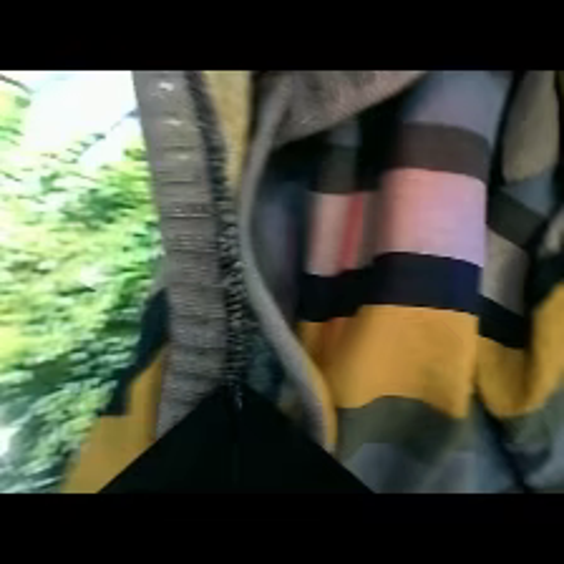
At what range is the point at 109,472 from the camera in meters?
0.140
